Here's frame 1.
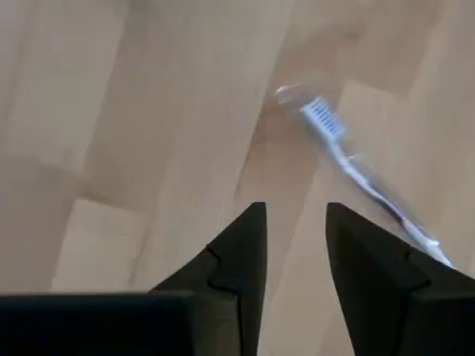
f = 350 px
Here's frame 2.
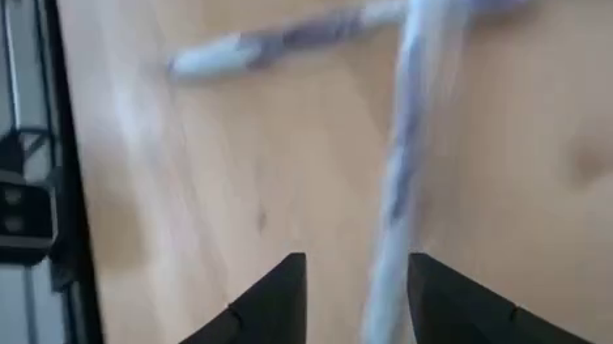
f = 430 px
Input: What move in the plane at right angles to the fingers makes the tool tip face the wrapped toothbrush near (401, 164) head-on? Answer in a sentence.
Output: Move the gripper 17 mm to the right and 15 mm up.
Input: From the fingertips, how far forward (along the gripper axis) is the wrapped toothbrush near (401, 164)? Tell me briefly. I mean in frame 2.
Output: Looks like 49 mm.
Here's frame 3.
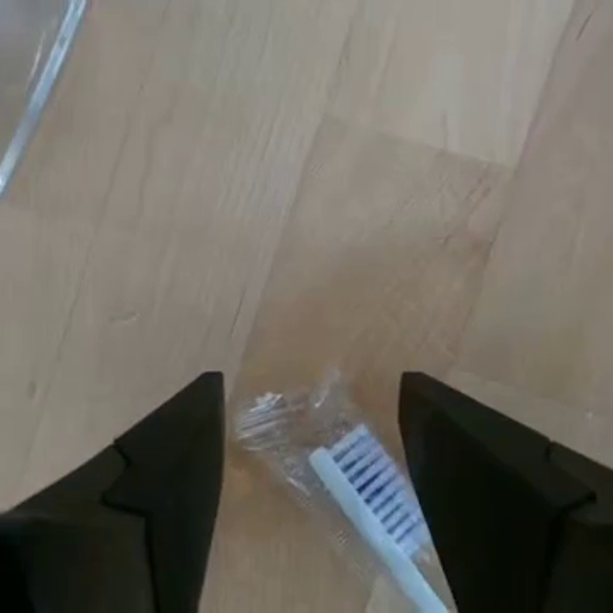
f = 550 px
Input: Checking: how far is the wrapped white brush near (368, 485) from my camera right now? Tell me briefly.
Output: About 124 mm from the camera.
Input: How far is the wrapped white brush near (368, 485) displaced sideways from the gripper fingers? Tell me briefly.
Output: Roughly 12 mm to the right.
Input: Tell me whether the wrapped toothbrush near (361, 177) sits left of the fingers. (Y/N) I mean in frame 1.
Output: N
